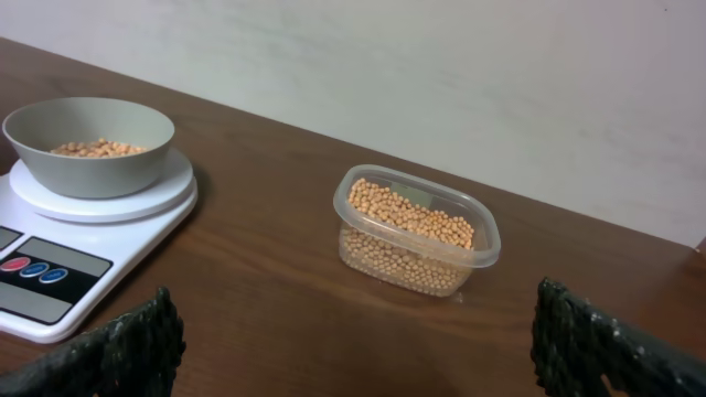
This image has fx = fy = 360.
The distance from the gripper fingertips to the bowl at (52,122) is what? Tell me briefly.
roughly 0.358 m
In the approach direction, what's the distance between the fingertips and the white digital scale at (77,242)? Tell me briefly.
0.158 m from the fingertips.
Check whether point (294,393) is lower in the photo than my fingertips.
Yes.
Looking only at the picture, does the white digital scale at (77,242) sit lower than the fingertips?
No.
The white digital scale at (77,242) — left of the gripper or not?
yes
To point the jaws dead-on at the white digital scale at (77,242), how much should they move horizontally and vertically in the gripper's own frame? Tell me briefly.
Move the gripper 0.208 m left and 0.073 m down.
